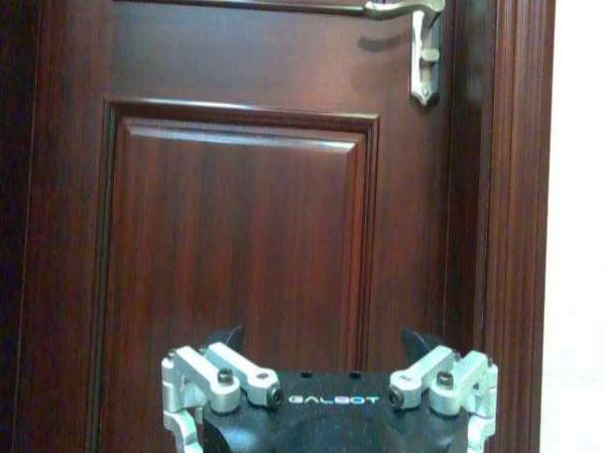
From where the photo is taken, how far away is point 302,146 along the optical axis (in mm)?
518

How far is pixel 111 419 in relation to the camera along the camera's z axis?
53.0cm

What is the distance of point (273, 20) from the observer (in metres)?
0.522

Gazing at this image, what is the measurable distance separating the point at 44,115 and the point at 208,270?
1.056ft

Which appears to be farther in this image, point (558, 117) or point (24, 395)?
point (24, 395)

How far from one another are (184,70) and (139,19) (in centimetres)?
9.6

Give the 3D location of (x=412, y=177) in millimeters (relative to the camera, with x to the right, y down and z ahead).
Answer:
(174, -58, 507)

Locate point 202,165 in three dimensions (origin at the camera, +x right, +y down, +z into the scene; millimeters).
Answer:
(-158, -73, 525)

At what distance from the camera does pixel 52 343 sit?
0.525m

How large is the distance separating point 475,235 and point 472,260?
25 mm

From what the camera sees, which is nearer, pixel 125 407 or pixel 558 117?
pixel 558 117

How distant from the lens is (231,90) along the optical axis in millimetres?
523

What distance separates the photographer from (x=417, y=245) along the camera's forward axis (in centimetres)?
50.4

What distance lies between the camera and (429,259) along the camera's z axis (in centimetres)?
50.2

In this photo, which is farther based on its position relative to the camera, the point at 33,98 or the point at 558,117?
the point at 33,98

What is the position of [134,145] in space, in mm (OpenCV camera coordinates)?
(-268, -97, 529)

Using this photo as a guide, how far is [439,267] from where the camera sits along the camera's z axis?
0.498m

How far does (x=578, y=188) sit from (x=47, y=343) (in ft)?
2.555

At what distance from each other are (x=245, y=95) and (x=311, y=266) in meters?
0.229

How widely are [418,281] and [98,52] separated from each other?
0.579 meters

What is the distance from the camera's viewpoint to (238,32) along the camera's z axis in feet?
1.720
